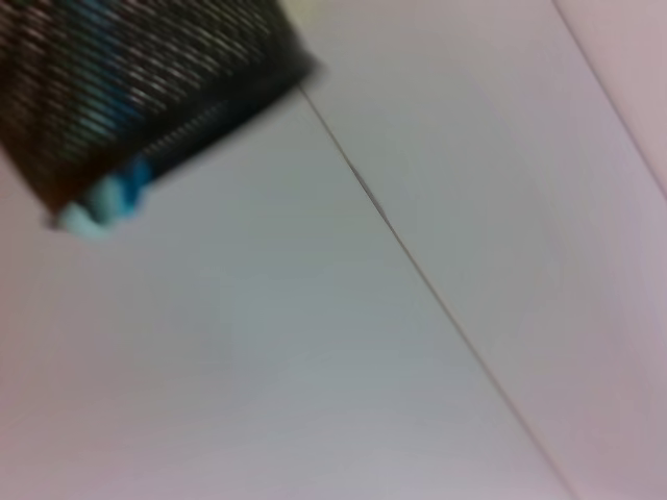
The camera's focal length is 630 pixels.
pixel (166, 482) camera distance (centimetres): 35.3
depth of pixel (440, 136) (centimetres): 56.6
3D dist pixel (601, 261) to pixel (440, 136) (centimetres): 24.0
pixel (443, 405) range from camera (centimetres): 49.4
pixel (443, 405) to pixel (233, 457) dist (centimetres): 18.3
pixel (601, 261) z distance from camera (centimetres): 66.9
